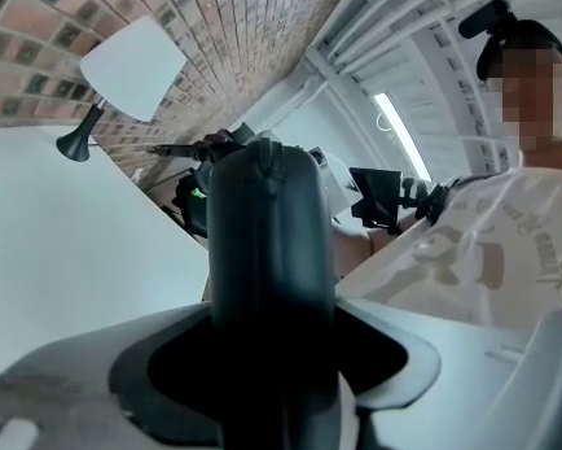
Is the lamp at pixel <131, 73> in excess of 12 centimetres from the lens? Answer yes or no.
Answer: Yes.
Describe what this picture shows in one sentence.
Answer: A tilted wide-angle view shows a black gripper part in the foreground, a white surface with a white-shaded lamp at left, a brick-patterned area behind it, and a person in a printed light shirt on the right.
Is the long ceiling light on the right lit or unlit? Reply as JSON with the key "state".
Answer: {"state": "lit"}
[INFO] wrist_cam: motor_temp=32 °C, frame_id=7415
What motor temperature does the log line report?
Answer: The log line reports a motor temperature of 32 °C.
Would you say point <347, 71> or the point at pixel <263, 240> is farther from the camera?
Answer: Point <347, 71>.
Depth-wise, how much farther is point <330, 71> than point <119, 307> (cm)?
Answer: About 180 centimetres.
